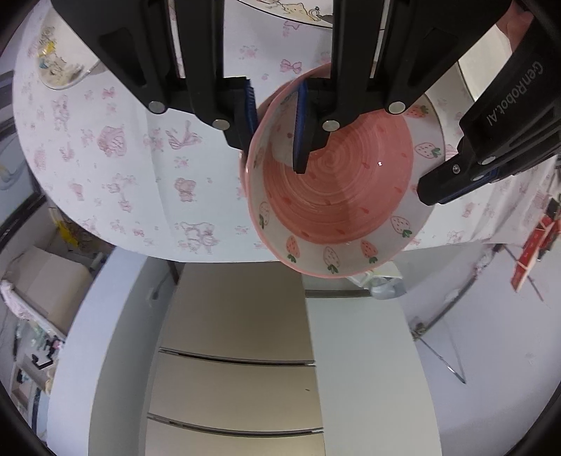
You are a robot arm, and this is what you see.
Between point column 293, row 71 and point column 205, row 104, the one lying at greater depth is point column 293, row 71.
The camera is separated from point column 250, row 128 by 3.2 in.
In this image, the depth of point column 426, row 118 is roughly 3.8 in.
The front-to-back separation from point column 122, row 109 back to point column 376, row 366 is 35.0 in.
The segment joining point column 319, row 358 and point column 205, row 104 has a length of 54.1 in.
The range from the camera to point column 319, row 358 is 43.1 in.
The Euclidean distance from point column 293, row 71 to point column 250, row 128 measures 4.7 in.
